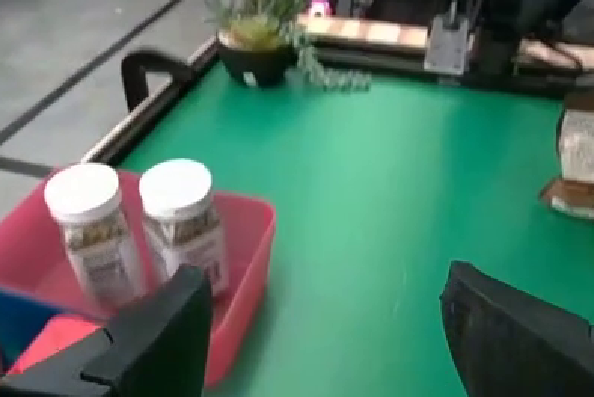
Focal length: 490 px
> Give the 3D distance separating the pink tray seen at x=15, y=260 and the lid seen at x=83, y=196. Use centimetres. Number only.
9.3
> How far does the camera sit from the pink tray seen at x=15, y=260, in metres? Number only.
0.359
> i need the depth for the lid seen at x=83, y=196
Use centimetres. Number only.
31.5
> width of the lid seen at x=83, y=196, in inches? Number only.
1.9
